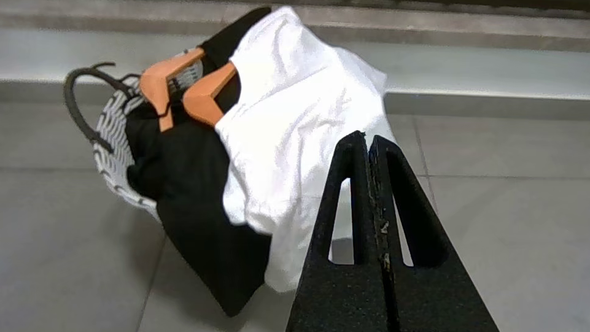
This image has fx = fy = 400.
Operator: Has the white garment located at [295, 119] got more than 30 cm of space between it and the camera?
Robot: Yep.
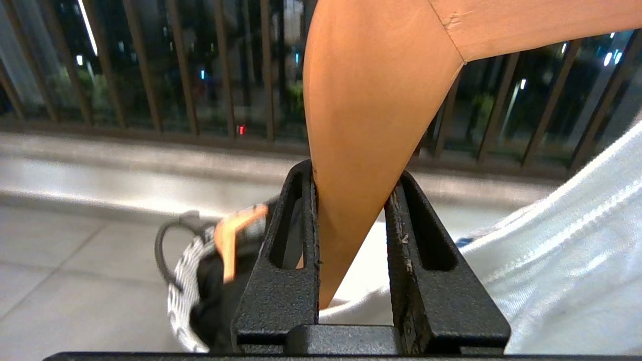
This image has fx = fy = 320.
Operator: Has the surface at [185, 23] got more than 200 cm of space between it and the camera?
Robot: Nope.
